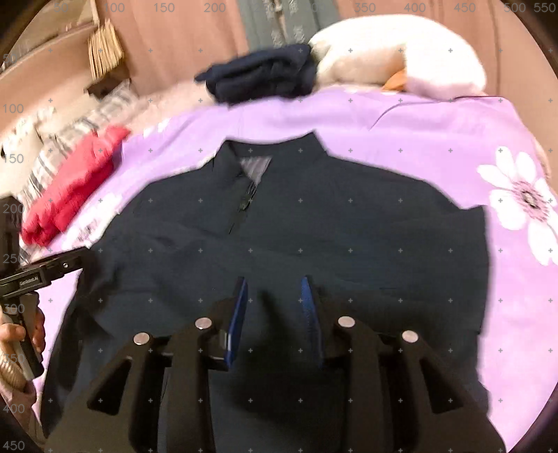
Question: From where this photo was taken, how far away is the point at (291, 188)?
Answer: about 0.266m

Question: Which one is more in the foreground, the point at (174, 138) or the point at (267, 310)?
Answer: the point at (267, 310)

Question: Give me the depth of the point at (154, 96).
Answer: about 0.961m

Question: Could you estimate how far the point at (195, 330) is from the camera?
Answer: about 0.072m

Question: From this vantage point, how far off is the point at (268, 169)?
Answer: about 0.301m

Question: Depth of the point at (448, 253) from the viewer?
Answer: about 0.145m

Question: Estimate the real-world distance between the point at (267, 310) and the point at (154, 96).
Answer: about 1.390m

